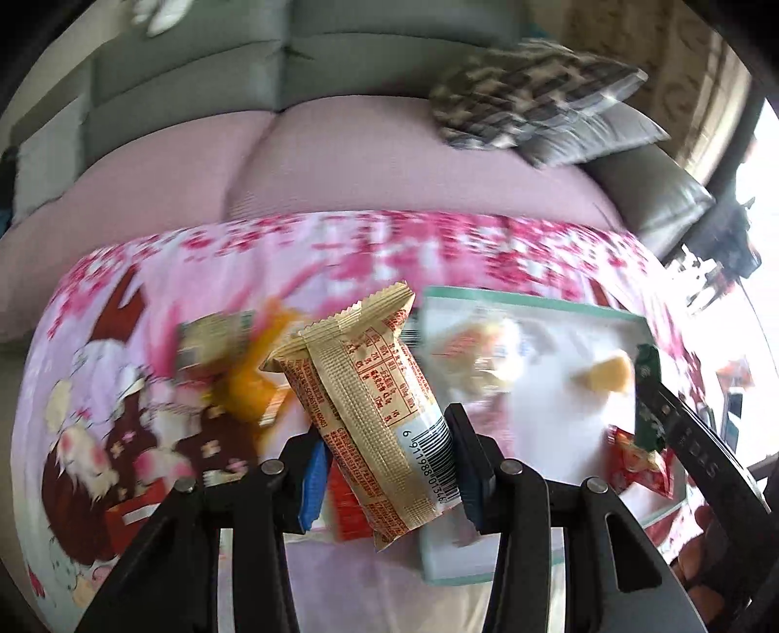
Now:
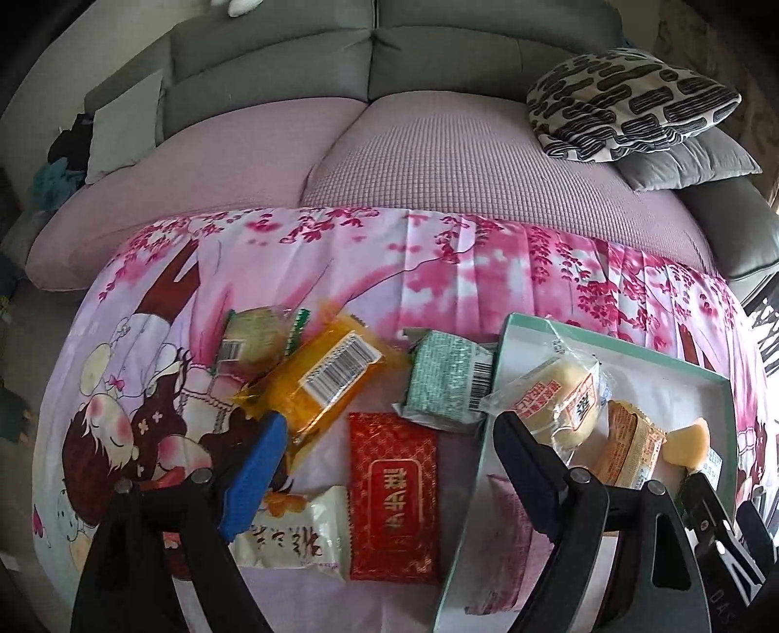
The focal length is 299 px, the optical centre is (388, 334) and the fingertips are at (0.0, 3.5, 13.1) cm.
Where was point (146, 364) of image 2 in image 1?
[109, 389]
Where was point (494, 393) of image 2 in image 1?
[422, 351]
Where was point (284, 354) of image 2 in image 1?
[238, 352]
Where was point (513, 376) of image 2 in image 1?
[437, 336]
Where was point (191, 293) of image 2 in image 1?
[138, 314]
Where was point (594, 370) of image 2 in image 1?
[507, 323]
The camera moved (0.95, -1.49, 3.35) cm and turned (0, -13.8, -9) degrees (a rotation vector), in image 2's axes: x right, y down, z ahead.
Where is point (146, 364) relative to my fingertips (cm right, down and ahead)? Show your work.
Same point in image 1: (109, 389)
Lens distortion: too large to triangulate
Estimated depth ~ 21.3 cm
Right of the camera ~ -22.9 cm
Down from the camera ~ 2.8 cm
Offset = (right, down, depth) - fingertips = (-22.9, 2.8, 21.3) - (0.0, 3.5, 13.1) = (-22.9, -0.7, 8.2) cm
Would the fingertips close on that exact spot? no
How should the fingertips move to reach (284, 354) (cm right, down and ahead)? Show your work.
Same point in image 1: (238, 352)
Lens distortion: too large to triangulate
Estimated depth ~ 21.2 cm
Right of the camera ~ -7.7 cm
Down from the camera ~ 1.5 cm
Offset = (right, down, depth) - fingertips = (-7.7, 1.5, 21.2) - (0.0, 3.5, 13.1) = (-7.7, -2.0, 8.1) cm
Would the fingertips close on that exact spot? no
